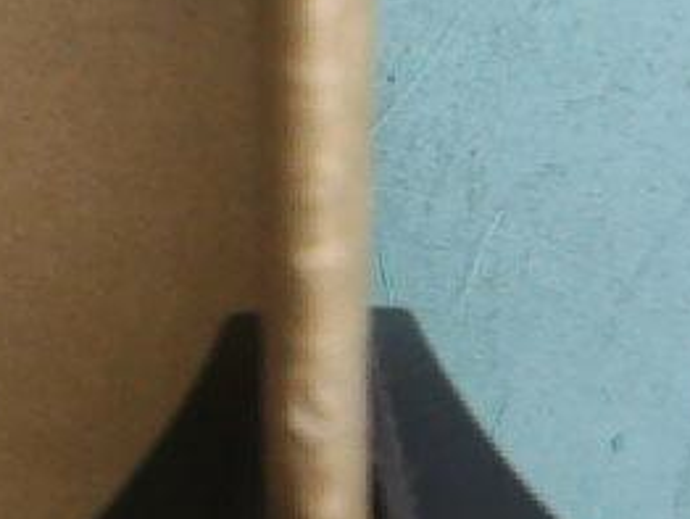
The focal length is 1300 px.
distance from camera to the spot at (686, 267)? Reply in plain English. -> Relative to the camera, the spot at (686, 267) sits at a depth of 14.6 in.
Please tell me the depth of the spot at (464, 301) as seen from the camera. Reply in plain English. -> Looking through the camera, the spot at (464, 301) is about 14.5 in away.
Order the spot at (409, 446) and the spot at (583, 430) by distance to the camera: which is closest? Reply in plain English. -> Between the spot at (583, 430) and the spot at (409, 446), the nearer to the camera turns out to be the spot at (409, 446).
From where this photo was taken, how far away is the spot at (209, 451)? Reply in plain English. -> The camera sees the spot at (209, 451) at a depth of 3.7 in.
what's the real distance the spot at (409, 446) to the spot at (464, 301)
Reply in plain English. -> Between the spot at (409, 446) and the spot at (464, 301), the distance is 10.7 in.
